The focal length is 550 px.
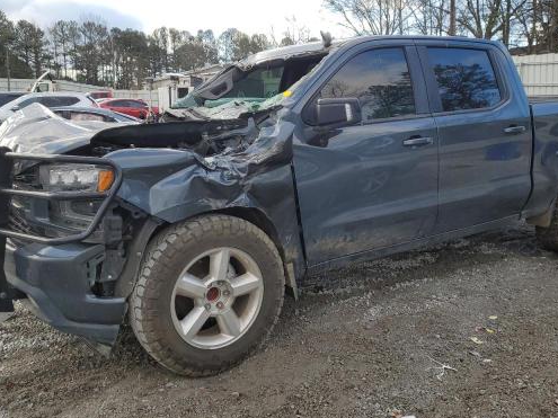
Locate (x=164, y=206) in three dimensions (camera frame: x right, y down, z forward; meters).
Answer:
(-0.58, -0.01, 2.78)

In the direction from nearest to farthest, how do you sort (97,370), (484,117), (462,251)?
(97,370) → (484,117) → (462,251)

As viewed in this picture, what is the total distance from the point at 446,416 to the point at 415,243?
1.54 metres

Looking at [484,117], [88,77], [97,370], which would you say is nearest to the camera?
[97,370]

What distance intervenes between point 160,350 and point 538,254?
387 centimetres

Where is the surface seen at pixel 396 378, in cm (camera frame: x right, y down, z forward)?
(64, 92, 294)

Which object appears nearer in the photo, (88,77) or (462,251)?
(462,251)

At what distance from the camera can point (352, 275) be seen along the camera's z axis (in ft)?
15.1

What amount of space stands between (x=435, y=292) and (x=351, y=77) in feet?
5.81

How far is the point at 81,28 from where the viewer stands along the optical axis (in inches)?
2990

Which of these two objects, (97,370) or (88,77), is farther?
(88,77)

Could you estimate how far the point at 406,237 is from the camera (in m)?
3.85

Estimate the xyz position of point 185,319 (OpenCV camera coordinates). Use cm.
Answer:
(-49, 58, 291)

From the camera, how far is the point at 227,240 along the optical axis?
116 inches

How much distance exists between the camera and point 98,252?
271 cm

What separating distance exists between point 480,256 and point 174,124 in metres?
3.25

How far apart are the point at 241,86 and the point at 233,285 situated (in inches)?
81.2

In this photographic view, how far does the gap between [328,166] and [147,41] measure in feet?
257

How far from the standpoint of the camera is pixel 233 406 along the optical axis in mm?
2734

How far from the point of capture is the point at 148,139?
3225 millimetres

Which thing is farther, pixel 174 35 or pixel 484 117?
pixel 174 35

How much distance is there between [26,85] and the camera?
2514 inches

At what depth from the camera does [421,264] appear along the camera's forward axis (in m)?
4.85
